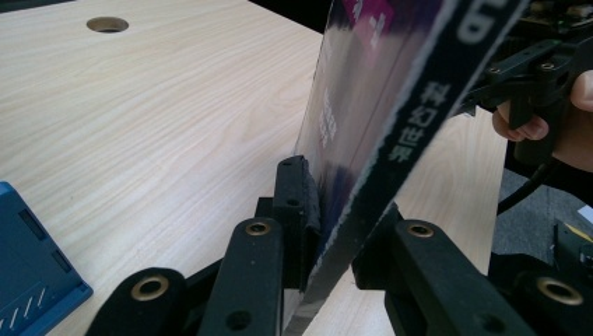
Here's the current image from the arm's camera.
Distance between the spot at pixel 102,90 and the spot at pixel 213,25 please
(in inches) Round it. about 8 in
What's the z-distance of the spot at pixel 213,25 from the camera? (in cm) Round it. about 46 cm
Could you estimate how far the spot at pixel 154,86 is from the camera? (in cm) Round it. about 33 cm
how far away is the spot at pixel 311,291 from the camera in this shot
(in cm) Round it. about 8 cm
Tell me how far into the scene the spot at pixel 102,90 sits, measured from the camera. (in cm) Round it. about 31 cm
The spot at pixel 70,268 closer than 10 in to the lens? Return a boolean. true
